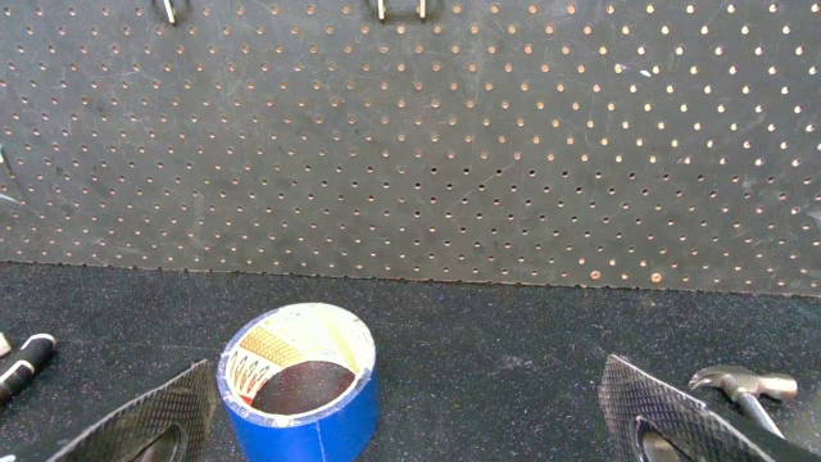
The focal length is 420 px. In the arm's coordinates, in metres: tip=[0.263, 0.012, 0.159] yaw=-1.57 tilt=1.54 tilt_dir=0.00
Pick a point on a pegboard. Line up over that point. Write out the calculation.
Pegboard: pixel (566, 143)
Going straight down, the gripper lands: below the picture
Error right in the picture ≈ 0.112 m
Error up in the picture ≈ 0.235 m
Picture right, in the arm's axes = (cos(yaw), sin(yaw)) = (cos(-1.57), sin(-1.57)) = (0.001, -1.000)
Picture up, in the arm's axes = (-sin(yaw), cos(yaw)) = (1.000, 0.001)
Move = error right × picture right + error up × picture up = 0.112 × (0.001, -1.000) + 0.235 × (1.000, 0.001) = (0.235, -0.112) m
Goal = tip + move = (0.263, 0.012) + (0.235, -0.112) = (0.498, -0.100) m
Distance to move = √(0.235² + (-0.112)²) = 0.260 m
Lined up before moving (within 0.02 m)? 0.260 ≥ 0.02, so no
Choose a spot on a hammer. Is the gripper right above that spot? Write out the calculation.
Hammer: pixel (742, 384)
Going straight down, the gripper lands: below the picture
Error right in the picture ≈ 0.209 m
Error up in the picture ≈ 0.114 m
Picture right, in the arm's axes = (cos(yaw), sin(yaw)) = (cos(-1.57), sin(-1.57)) = (0.001, -1.000)
Picture up, in the arm's axes = (-sin(yaw), cos(yaw)) = (1.000, 0.001)
Move = error right × picture right + error up × picture up = 0.209 × (0.001, -1.000) + 0.114 × (1.000, 0.001) = (0.114, -0.209) m
Goal = tip + move = (0.263, 0.012) + (0.114, -0.209) = (0.377, -0.197) m
Distance to move = √(0.114² + (-0.209)²) = 0.238 m
Lined up (within 0.02 m)? 0.238 ≥ 0.02, so no
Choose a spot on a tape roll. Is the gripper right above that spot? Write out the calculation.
Tape roll: pixel (298, 359)
Going straight down, the gripper lands: below the picture
Error right in the picture ≈ -0.082 m
Error up in the picture ≈ 0.141 m
Picture right, in the arm's axes = (cos(yaw), sin(yaw)) = (cos(-1.57), sin(-1.57)) = (0.001, -1.000)
Picture up, in the arm's axes = (-sin(yaw), cos(yaw)) = (1.000, 0.001)
Move = error right × picture right + error up × picture up = -0.082 × (0.001, -1.000) + 0.141 × (1.000, 0.001) = (0.141, 0.082) m
Goal = tip + move = (0.263, 0.012) + (0.141, 0.082) = (0.404, 0.094) m
Distance to move = √(0.141² + 0.082²) = 0.163 m
Lined up (within 0.02 m)? 0.163 ≥ 0.02, so no
